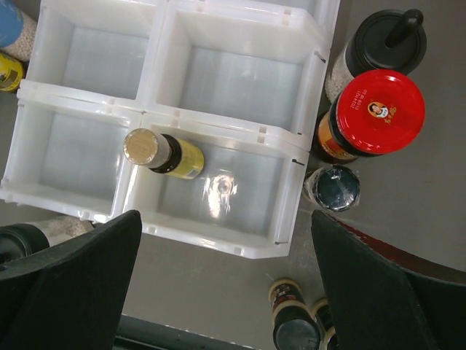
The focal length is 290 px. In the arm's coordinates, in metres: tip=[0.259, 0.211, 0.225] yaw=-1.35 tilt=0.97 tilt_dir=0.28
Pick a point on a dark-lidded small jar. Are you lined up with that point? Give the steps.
Dark-lidded small jar: pixel (331, 188)
Spot straight below the gripper: (243, 208)
Offset right in the picture ≈ 0.080 m
Offset up in the picture ≈ 0.020 m
Picture right, in the arm's axes = (cos(yaw), sin(yaw)) = (cos(-1.35), sin(-1.35)) = (0.219, -0.976)
Picture up, in the arm's axes = (-sin(yaw), cos(yaw)) = (0.976, 0.219)
Move = offset right · picture right + offset up · picture up = 0.080 · (0.219, -0.976) + 0.020 · (0.976, 0.219) = (0.037, -0.074) m
New position = tip + move = (0.259, 0.211) + (0.037, -0.074) = (0.296, 0.137) m
Distance to move = √(0.037² + (-0.074)²) = 0.083 m
Lined up (within 0.02 m)? 0.083 ≥ 0.02, so no
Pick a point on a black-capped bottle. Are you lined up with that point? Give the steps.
Black-capped bottle: pixel (371, 51)
Spot straight below the gripper: (243, 208)
Offset right in the picture ≈ 0.116 m
Offset up in the picture ≈ 0.138 m
Picture right, in the arm's axes = (cos(yaw), sin(yaw)) = (cos(-1.35), sin(-1.35)) = (0.219, -0.976)
Picture up, in the arm's axes = (-sin(yaw), cos(yaw)) = (0.976, 0.219)
Move = offset right · picture right + offset up · picture up = 0.116 · (0.219, -0.976) + 0.138 · (0.976, 0.219) = (0.160, -0.083) m
New position = tip + move = (0.259, 0.211) + (0.160, -0.083) = (0.419, 0.128) m
Distance to move = √(0.160² + (-0.083)²) = 0.180 m
Lined up (within 0.02 m)? 0.180 ≥ 0.02, so no
